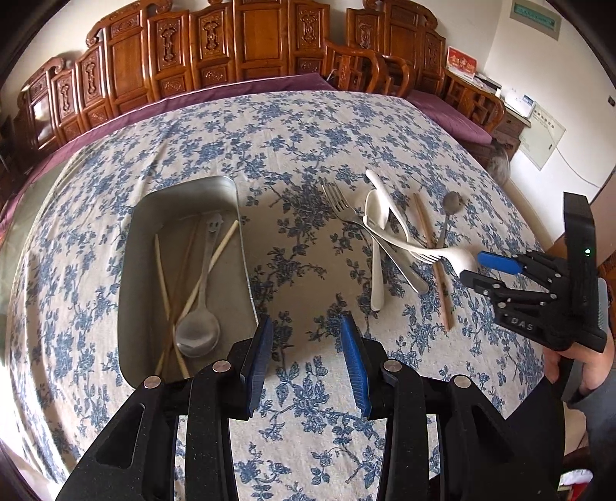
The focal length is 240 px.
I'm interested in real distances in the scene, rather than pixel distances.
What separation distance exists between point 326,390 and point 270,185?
10.16 inches

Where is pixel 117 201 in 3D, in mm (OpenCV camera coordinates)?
(-310, -100, 285)

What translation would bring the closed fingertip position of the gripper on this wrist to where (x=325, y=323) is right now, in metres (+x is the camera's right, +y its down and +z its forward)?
(0.017, 0.023, 0.088)

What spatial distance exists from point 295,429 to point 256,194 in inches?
10.72

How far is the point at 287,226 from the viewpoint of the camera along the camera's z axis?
275 mm

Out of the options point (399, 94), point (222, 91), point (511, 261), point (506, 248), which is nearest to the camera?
point (511, 261)

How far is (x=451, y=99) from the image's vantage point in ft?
3.352

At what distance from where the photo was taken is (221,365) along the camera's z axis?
7.8 cm

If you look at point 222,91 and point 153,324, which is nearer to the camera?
point 153,324

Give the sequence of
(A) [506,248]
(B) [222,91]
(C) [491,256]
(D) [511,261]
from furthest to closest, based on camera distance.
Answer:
(B) [222,91] → (A) [506,248] → (C) [491,256] → (D) [511,261]

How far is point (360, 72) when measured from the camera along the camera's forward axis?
66.9 centimetres

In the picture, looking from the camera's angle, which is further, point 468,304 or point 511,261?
point 468,304

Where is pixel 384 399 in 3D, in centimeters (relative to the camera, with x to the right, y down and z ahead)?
(2.5, 4.5, 6.6)

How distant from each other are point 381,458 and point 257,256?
240 millimetres

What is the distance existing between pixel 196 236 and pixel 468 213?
40.6 cm

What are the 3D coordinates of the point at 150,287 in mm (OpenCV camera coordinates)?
(-169, 27, 214)

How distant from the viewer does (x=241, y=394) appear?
69mm

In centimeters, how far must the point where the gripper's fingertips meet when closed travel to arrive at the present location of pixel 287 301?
9.8

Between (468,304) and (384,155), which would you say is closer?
(468,304)

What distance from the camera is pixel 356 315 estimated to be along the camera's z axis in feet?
0.734

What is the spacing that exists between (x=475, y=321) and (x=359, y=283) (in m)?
0.156

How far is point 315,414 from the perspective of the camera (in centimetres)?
17.3

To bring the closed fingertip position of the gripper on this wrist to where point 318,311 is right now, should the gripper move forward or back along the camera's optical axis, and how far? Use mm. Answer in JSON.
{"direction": "forward", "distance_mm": 93}

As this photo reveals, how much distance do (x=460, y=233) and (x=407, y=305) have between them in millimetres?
162

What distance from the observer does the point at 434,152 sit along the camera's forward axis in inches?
16.29

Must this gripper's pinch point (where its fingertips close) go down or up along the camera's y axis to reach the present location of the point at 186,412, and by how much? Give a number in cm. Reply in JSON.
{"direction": "down", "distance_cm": 1.7}

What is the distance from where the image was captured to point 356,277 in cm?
24.6
